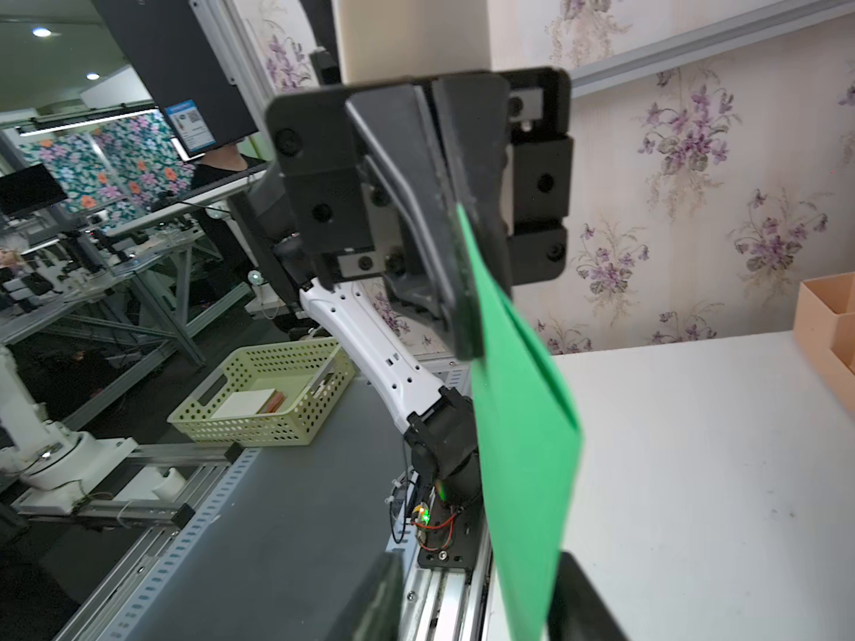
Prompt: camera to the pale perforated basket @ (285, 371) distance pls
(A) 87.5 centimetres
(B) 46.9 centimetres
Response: A

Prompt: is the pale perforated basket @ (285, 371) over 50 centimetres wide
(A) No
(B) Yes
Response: A

